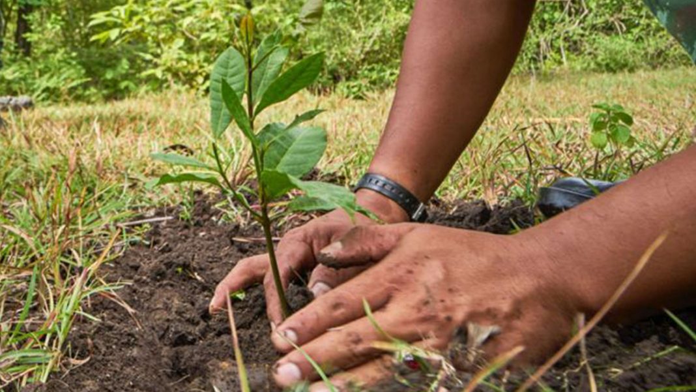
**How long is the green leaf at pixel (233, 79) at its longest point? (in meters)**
Around 0.063 m.

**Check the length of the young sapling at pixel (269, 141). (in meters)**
Around 0.206 m.

